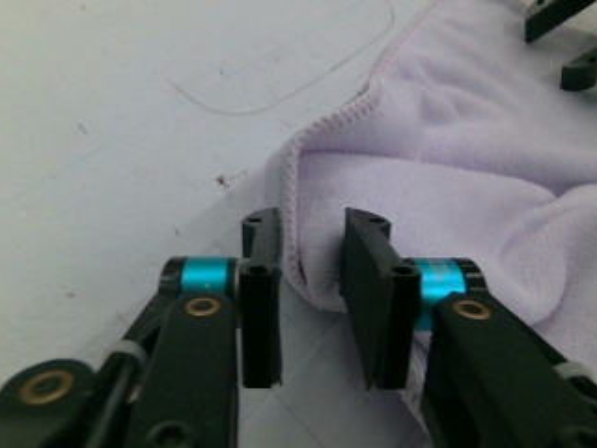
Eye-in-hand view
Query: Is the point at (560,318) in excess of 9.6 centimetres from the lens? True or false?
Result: true
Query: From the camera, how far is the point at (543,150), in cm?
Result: 18.4 centimetres
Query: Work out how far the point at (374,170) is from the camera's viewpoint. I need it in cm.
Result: 16.0 centimetres
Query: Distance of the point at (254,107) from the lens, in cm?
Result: 17.5 centimetres
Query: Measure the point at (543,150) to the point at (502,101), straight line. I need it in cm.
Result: 4.1 centimetres
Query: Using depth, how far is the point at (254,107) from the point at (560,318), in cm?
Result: 13.6 centimetres
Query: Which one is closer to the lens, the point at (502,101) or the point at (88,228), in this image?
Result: the point at (88,228)
